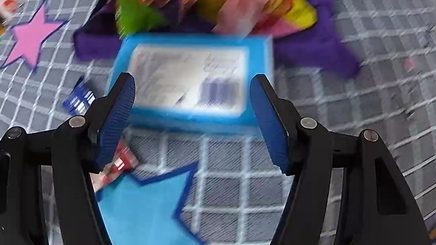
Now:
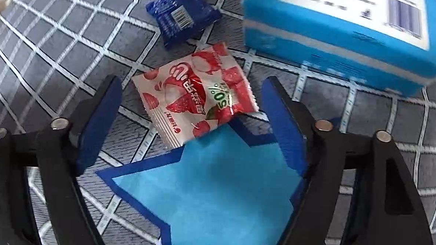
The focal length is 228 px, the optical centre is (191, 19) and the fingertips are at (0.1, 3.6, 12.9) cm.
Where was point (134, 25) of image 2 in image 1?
[58, 120]
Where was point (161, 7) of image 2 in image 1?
[71, 103]
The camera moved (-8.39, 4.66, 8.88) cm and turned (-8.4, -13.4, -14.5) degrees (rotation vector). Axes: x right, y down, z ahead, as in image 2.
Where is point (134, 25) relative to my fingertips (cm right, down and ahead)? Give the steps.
In image 1: (58, 120)
Lens distortion: too large to triangulate
Estimated depth ≈ 21.0 cm
Right of the camera ≈ -5.4 cm
Down from the camera ≈ 0.6 cm
Offset = (right, down, depth) - fingertips = (-5.4, 0.6, 21.0) - (0.1, 3.6, 12.9) = (-5.5, -3.0, 8.1) cm
Would closing now pinch that exact spot? no
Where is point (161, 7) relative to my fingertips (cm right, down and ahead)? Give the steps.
In image 1: (71, 103)
Lens distortion: too large to triangulate
Estimated depth ≈ 19.8 cm
Right of the camera = (x - centre x) × depth / focal length = (161 - 191) × 19.8 / 228 = -2.6 cm
Down from the camera = (y - centre y) × depth / focal length = (7 - 19) × 19.8 / 228 = -1.0 cm
Offset = (right, down, depth) - fingertips = (-2.6, -1.0, 19.8) - (0.1, 3.6, 12.9) = (-2.7, -4.6, 6.9) cm
Would closing now pinch that exact spot? no
